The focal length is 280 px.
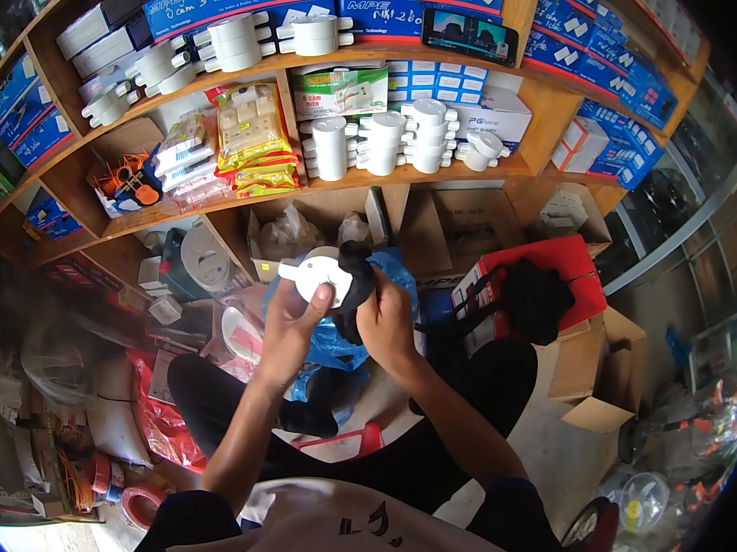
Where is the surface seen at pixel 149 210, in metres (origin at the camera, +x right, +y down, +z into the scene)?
(-0.553, -0.169, 0.551)

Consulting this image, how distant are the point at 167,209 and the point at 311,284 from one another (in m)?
0.48

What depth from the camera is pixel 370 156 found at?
1.862ft

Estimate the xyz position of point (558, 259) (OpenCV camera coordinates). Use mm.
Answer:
(497, -42, 618)

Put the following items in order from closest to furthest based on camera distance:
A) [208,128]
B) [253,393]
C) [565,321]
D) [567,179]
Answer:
[253,393]
[208,128]
[565,321]
[567,179]

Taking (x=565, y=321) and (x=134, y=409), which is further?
(x=134, y=409)

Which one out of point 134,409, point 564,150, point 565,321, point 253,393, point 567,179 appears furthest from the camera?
point 134,409

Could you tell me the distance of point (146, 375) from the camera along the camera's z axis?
788mm

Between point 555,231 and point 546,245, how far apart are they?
431 millimetres

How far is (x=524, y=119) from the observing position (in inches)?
22.18

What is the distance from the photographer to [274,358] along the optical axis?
29.2cm

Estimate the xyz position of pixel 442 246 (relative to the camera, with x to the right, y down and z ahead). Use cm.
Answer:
(21.8, -8.6, 81.0)

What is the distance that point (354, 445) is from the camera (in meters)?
0.95

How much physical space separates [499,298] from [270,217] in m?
0.74

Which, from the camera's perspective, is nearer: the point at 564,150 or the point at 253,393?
the point at 253,393

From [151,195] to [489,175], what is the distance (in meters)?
0.85

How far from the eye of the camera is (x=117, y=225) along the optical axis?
534 millimetres

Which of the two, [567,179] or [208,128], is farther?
[567,179]

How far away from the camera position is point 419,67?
0.43 metres

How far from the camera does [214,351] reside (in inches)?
36.55

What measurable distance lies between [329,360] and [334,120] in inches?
20.14

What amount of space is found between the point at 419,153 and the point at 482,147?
159mm

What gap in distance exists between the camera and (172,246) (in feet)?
2.76
